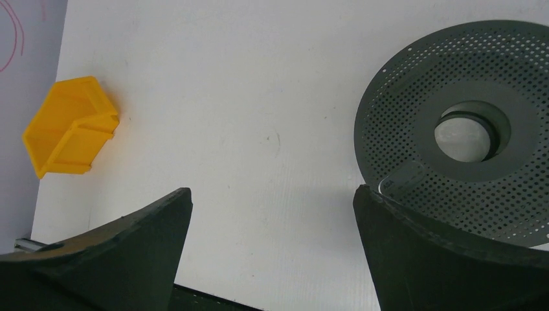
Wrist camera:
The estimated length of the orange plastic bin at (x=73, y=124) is 0.20 m.
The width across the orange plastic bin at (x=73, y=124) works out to 0.13 m.
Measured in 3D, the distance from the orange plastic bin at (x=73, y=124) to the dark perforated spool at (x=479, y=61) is 0.58 m.
